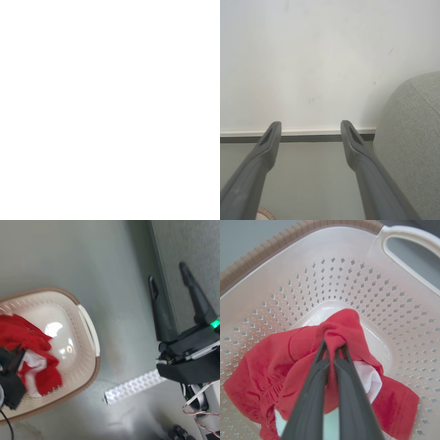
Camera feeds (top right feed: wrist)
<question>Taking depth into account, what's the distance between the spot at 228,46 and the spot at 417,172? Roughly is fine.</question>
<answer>518mm</answer>
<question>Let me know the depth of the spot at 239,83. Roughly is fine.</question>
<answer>458mm</answer>
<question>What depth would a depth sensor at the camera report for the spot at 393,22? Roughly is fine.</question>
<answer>377mm</answer>
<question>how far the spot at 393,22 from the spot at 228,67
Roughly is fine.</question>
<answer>459mm</answer>
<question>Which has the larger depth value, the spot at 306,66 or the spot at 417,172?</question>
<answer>the spot at 306,66</answer>
